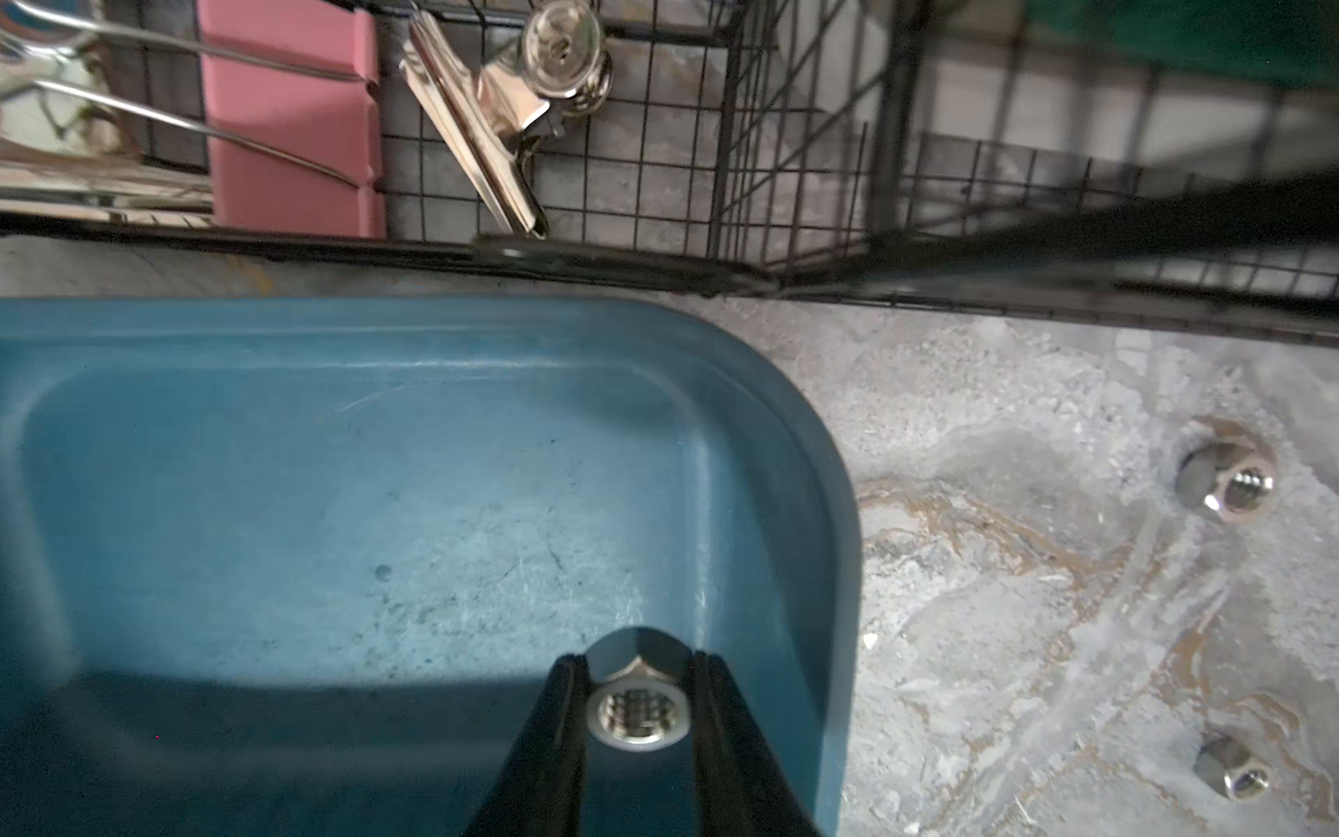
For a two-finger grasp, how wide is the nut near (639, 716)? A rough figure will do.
16 millimetres
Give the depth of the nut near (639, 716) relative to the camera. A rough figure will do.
88 millimetres
